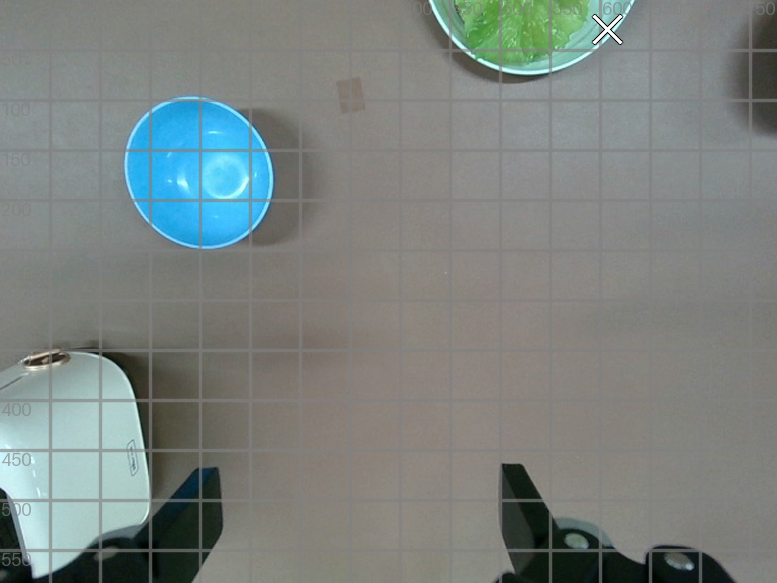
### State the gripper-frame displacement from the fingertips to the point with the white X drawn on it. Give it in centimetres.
20.2 cm right, 27.7 cm up, 27.7 cm forward.

